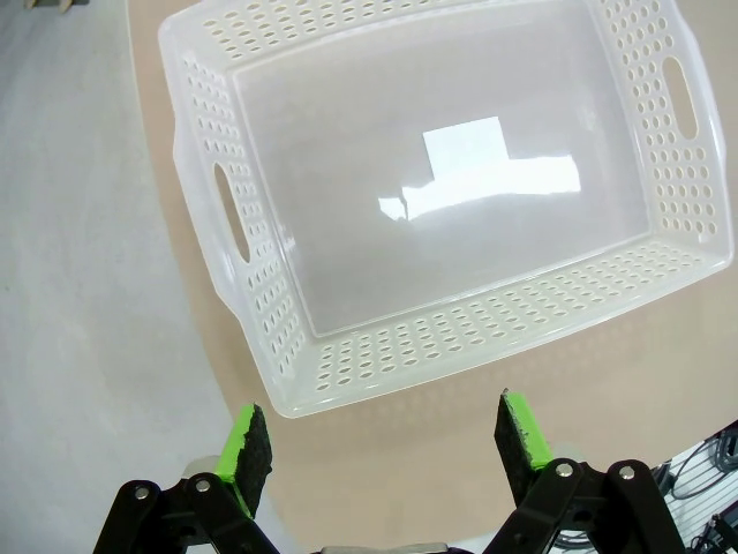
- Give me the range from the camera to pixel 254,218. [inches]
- 9.0 in
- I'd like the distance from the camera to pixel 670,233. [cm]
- 24.0 cm
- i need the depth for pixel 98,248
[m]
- 1.069 m
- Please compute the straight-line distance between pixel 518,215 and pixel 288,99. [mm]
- 162 mm
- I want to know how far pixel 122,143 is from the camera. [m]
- 1.016 m
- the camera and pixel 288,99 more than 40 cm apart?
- no
